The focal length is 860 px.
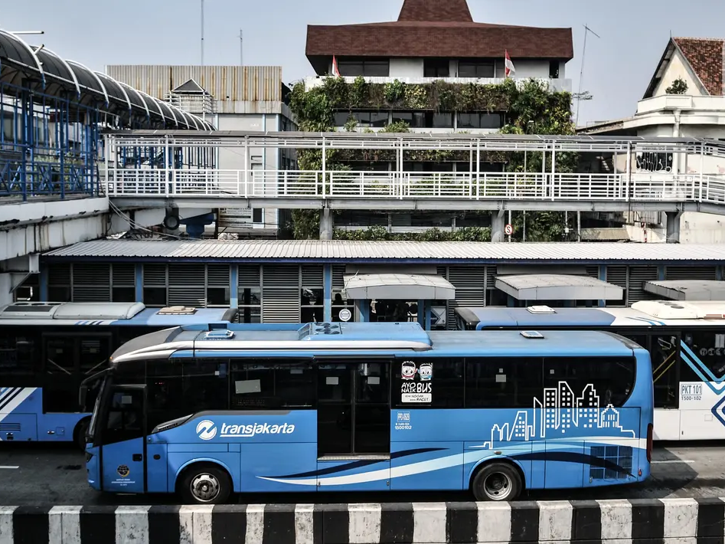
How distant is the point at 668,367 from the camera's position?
1546 cm

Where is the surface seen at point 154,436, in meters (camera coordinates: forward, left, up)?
(12.36, 2.98, -2.35)

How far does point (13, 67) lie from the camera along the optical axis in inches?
858

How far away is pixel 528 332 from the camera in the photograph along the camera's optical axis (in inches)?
541

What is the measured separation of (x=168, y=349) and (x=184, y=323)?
304 centimetres

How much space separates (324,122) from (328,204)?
2004cm

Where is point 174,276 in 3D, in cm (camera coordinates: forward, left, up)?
(1993, 435, -11)

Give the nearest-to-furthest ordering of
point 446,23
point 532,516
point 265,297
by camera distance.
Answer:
point 532,516
point 265,297
point 446,23

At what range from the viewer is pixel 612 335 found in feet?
45.2

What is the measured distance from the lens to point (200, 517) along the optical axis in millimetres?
10294

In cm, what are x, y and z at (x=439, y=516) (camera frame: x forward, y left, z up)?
(1051, -93, -298)

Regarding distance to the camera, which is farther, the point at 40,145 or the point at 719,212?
the point at 719,212

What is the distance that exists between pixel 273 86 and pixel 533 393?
47194 mm

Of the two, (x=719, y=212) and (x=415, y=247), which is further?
(x=719, y=212)

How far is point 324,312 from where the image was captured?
20.2 m

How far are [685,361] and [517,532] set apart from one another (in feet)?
21.0

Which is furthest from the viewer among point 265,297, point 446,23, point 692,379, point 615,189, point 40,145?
point 446,23

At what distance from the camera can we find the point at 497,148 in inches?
1210

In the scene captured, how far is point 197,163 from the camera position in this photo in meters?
49.8

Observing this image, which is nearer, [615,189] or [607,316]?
[607,316]

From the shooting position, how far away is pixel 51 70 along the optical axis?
2477cm

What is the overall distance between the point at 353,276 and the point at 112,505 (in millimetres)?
8660

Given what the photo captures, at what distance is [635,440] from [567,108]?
128ft
